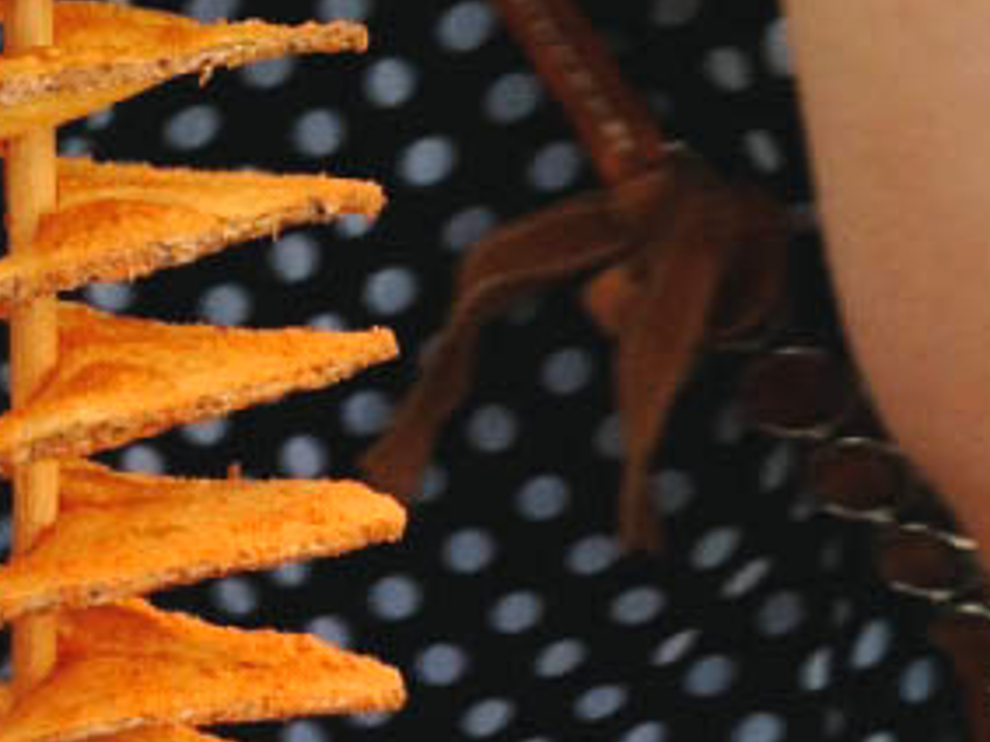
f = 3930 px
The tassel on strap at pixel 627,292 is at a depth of 26.8in.
